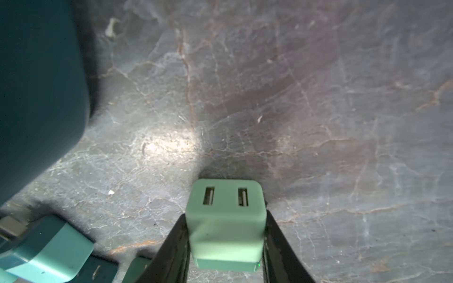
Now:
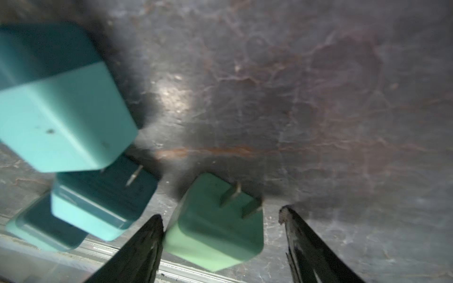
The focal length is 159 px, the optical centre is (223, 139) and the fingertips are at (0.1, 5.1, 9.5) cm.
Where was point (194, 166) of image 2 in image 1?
[132, 253]
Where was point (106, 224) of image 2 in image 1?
out of view
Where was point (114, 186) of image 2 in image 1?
[87, 281]
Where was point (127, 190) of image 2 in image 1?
[94, 282]
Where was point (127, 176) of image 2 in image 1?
[91, 274]
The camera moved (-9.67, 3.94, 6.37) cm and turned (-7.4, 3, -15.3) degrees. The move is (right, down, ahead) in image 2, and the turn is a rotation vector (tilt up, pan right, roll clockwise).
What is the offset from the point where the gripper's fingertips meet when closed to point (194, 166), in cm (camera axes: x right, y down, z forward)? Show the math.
Match in image 1: (132, 253)
Lens distortion: small
With the camera's turn undone = (132, 253) rotated by (7.4, -3, 15.3) degrees = (104, 201)
Shift in x = 104 - 194 = -90 px
Pixels from centre = 104 - 223 = -119 px
Depth = (focal length * move right - pixels from centre * move ahead) / shift = (159 * (-9.67) - (-119) * 6.37) / (-90) = (-1537.53 - (-758.03)) / (-90) = -779.5 / (-90) = 8.7 cm
Right of the camera = (x - centre x) * depth / focal length = (194 - 223) * 8.7 / 159 = -1.6 cm
Down from the camera = (y - centre y) * depth / focal length = (166 - 139) * 8.7 / 159 = 1.5 cm
From the fingertips = (right, down, depth) - fingertips = (-1.6, 1.5, 8.7) - (0.1, 5.1, 9.5) = (-1.7, -3.6, -0.8) cm
Between the fingers? no
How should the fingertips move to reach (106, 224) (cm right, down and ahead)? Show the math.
Match in image 1: out of view, so can't triangulate
Estimated depth ≈ 8.1 cm
Right of the camera ≈ -6.0 cm
Down from the camera ≈ 4.1 cm
From the fingertips = (right, down, depth) - fingertips = (-6.0, 4.1, 8.1) - (0.1, 5.1, 9.5) = (-6.1, -1.0, -1.4) cm
Between the fingers? no
